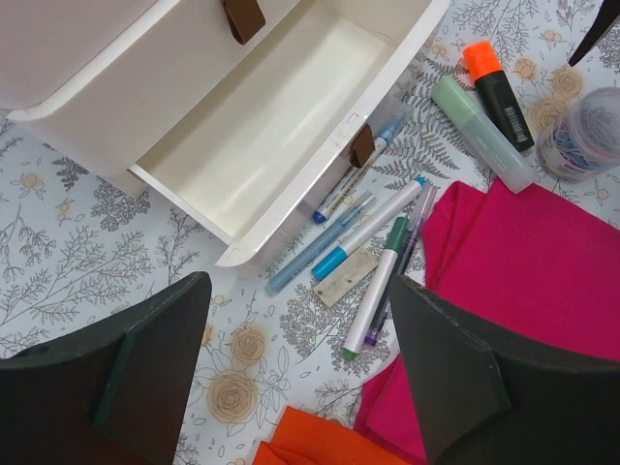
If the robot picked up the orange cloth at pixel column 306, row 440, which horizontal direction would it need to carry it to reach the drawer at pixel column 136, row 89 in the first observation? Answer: Left.
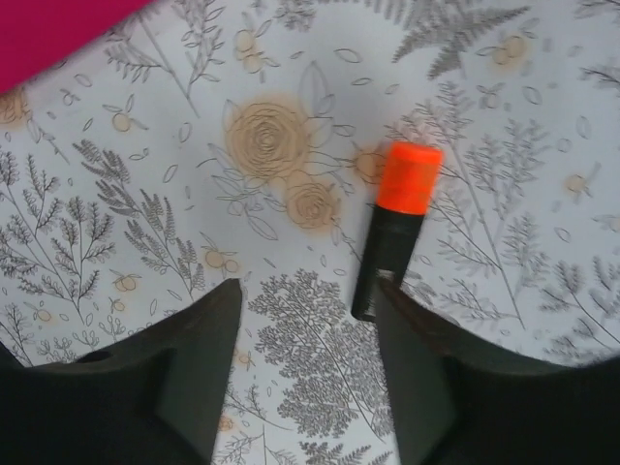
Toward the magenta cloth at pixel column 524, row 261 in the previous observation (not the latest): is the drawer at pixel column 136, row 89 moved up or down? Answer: Down.
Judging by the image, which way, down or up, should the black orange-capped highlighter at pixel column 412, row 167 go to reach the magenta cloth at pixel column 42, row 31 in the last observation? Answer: Up.
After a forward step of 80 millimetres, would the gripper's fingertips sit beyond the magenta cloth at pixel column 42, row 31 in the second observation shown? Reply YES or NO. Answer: NO.
